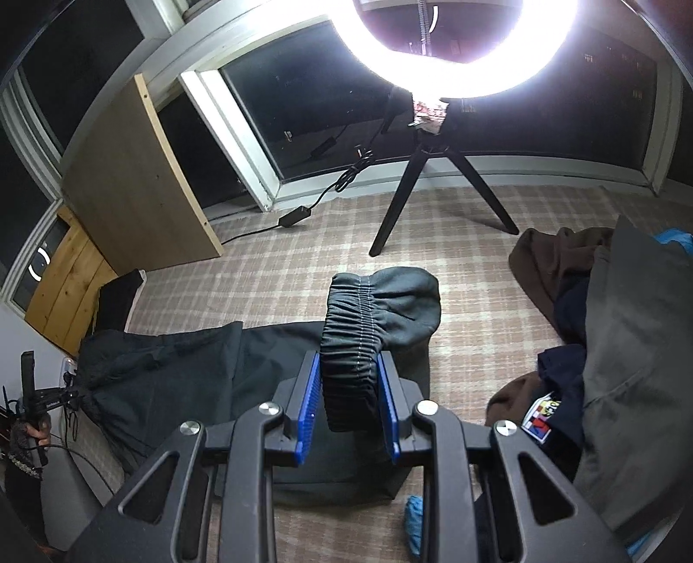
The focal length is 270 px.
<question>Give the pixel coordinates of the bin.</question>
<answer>not in frame</answer>
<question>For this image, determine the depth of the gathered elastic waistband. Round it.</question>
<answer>5 inches</answer>
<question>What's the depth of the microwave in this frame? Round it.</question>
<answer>no microwave in view</answer>
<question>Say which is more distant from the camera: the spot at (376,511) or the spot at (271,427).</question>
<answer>the spot at (376,511)</answer>
